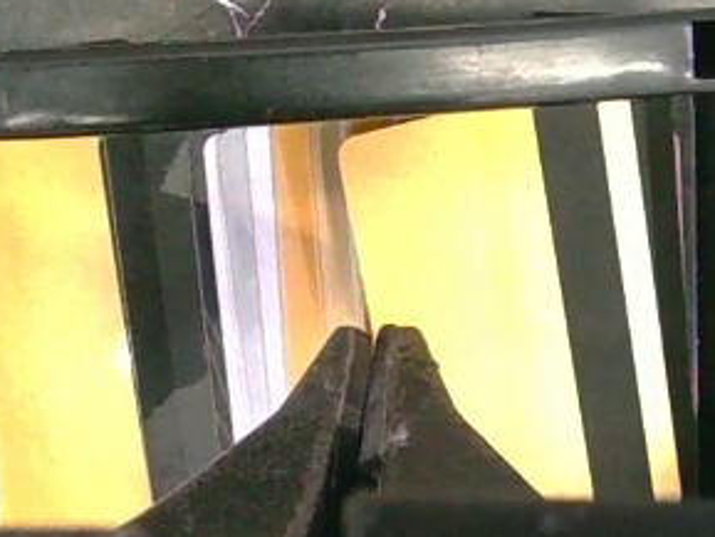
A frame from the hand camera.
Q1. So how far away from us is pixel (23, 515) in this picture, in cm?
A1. Looks like 20.3 cm.

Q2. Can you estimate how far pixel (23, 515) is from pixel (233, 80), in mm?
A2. I get 114 mm.

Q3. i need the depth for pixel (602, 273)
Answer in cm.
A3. The camera is 19.7 cm from pixel (602, 273).

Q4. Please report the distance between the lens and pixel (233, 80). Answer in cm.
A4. It's 12.4 cm away.

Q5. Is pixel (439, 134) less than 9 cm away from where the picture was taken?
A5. No

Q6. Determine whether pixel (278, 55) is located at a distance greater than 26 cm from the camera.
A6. No

